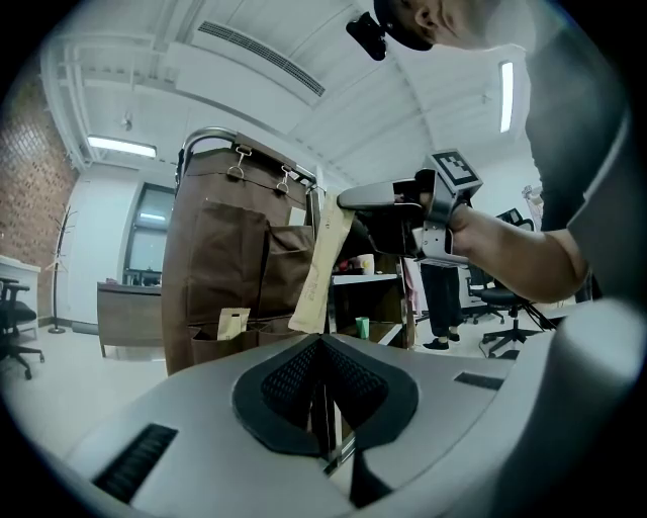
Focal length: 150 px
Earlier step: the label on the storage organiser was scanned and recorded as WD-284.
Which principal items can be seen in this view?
The view includes a brown hanging organiser with pockets, cream packets, office chairs, a desk, a coat stand and a person with a hand-held device.
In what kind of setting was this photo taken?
It was taken in an indoor office or laboratory space with a white ceiling and a brick wall on one side.
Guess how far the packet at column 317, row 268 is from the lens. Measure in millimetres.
About 196 millimeters from the camera.
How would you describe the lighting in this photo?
Bright, even indoor lighting.
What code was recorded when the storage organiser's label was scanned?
The recorded code was WD-284.
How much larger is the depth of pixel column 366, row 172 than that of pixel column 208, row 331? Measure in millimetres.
Looks like 2537 millimeters.
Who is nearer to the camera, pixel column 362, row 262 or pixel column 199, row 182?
pixel column 199, row 182
